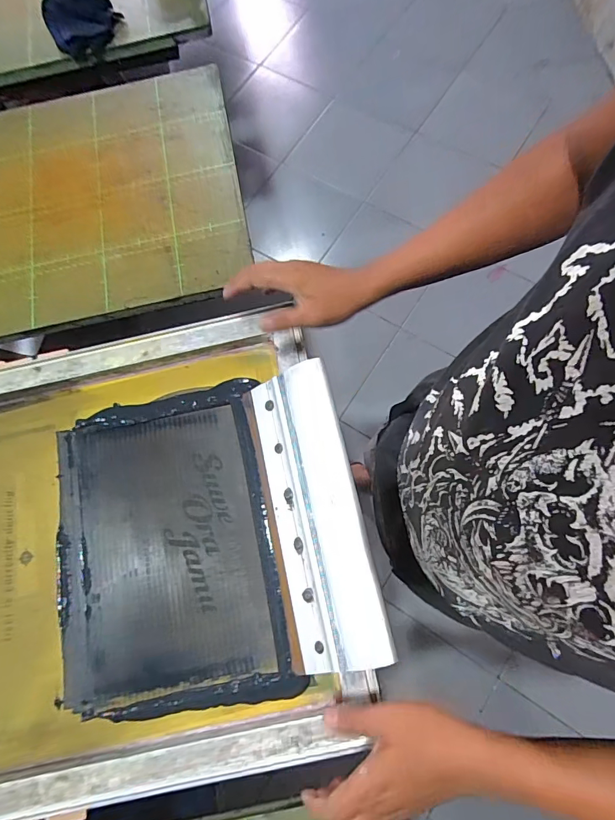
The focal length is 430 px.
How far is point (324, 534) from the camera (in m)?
0.427
